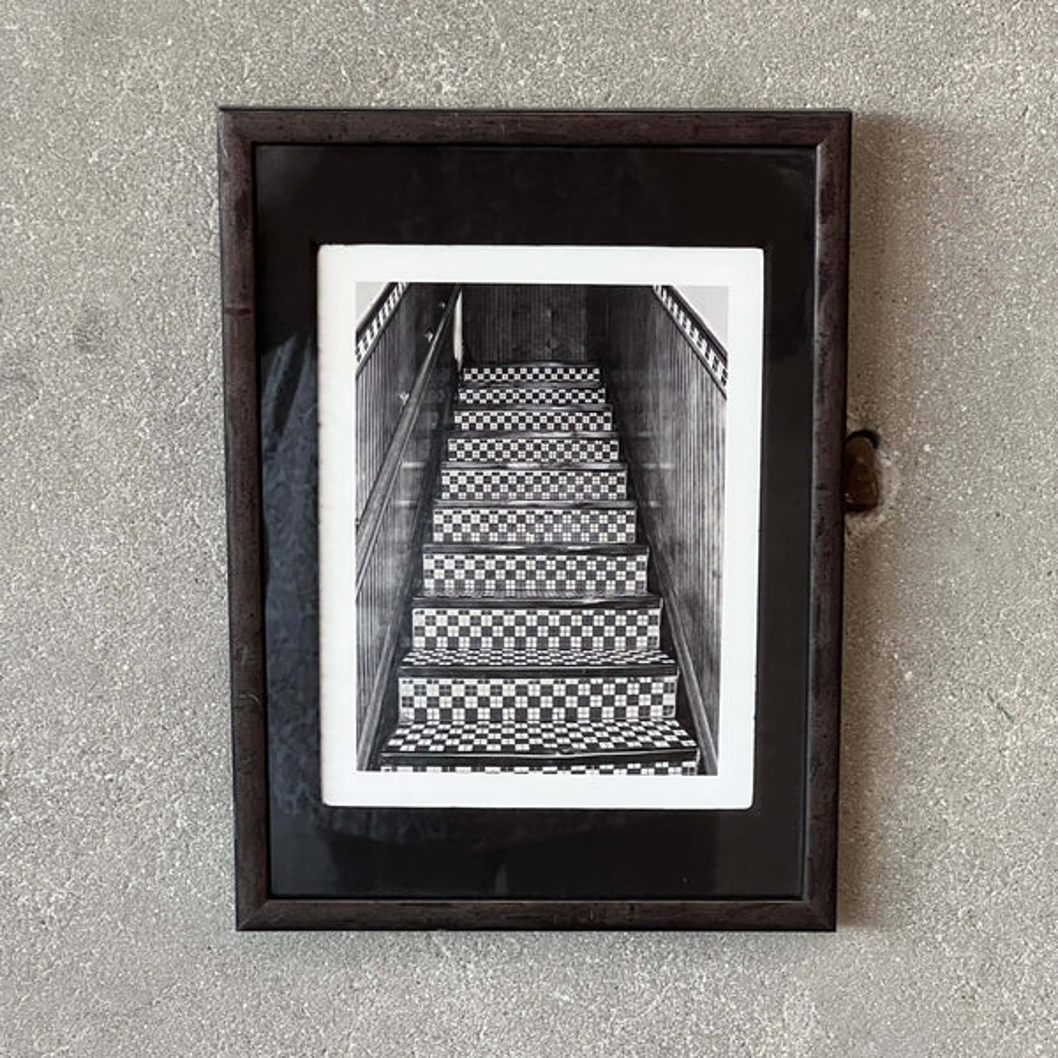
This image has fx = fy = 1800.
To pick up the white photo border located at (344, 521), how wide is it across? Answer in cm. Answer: Something like 22.7 centimetres.
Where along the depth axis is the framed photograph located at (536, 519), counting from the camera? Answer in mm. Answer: The depth is 941 millimetres.
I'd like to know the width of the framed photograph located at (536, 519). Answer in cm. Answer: Best guess: 31.8 centimetres.
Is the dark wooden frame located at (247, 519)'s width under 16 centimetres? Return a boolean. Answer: False
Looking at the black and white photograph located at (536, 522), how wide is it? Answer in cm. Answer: Close to 22.7 centimetres.
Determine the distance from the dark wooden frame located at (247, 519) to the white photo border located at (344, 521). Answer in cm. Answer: Somewhere around 5.0 centimetres.
